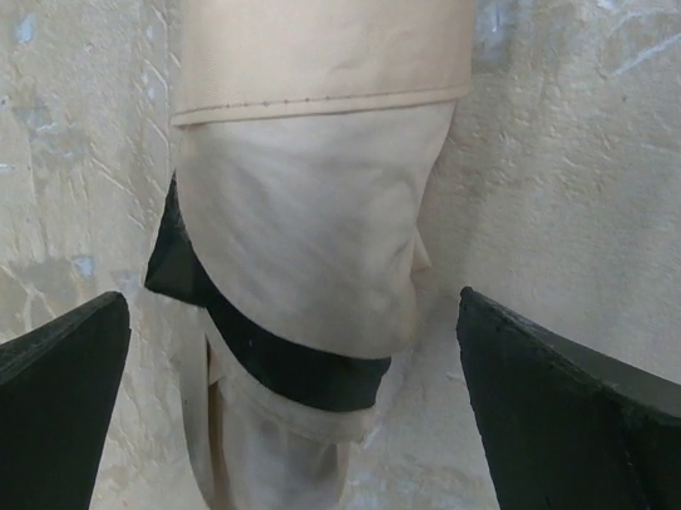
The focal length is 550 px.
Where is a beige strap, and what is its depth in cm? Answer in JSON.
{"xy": [329, 15], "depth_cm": 9.0}
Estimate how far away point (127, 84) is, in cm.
16.0
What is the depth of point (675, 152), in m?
0.132
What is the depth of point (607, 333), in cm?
15.0
